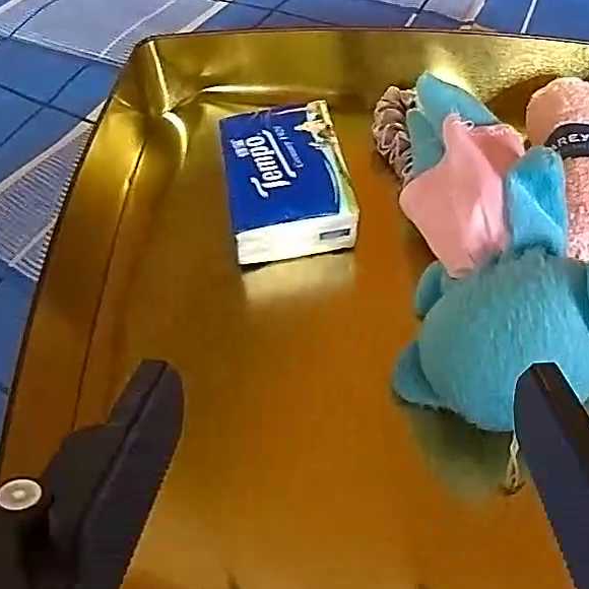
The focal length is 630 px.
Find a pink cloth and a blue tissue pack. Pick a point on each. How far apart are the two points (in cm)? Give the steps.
Pink cloth: pixel (468, 190), depth ≈ 22.6 cm
Blue tissue pack: pixel (289, 181), depth ≈ 26.3 cm
Gap across the image ≈ 6.9 cm
Depth gap = 26.3 − 22.6 = 3.7 cm
Distance = √(gap across the image² + depth gap²) = √(6.9² + 3.7²) = 7.8 cm
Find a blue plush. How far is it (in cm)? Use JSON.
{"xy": [503, 328], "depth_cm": 19.0}
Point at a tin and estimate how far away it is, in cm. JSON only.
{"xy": [312, 469], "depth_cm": 20.8}
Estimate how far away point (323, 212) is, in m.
0.255
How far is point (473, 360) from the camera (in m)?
0.194
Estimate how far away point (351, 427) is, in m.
0.220
